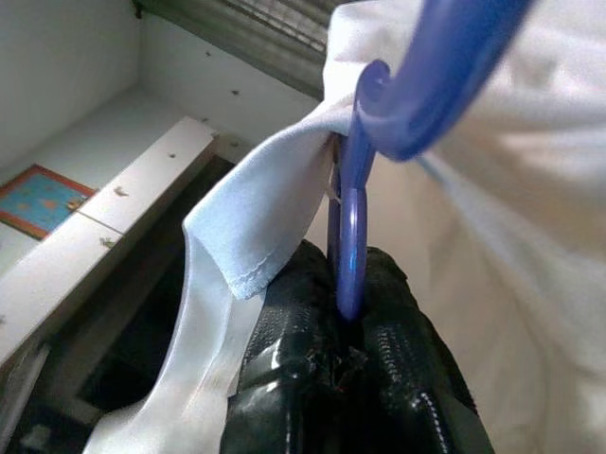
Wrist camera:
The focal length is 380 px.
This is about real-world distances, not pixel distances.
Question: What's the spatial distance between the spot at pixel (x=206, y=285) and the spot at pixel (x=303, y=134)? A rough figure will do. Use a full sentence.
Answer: The spot at pixel (x=303, y=134) lies at a distance from the spot at pixel (x=206, y=285) of about 5 cm.

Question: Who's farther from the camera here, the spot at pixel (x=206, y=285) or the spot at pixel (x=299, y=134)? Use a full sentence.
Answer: Of the spot at pixel (x=206, y=285) and the spot at pixel (x=299, y=134), the one sitting further away is the spot at pixel (x=206, y=285).

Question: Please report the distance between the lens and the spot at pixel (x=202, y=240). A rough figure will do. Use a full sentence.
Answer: The depth at the spot at pixel (x=202, y=240) is 8 cm.

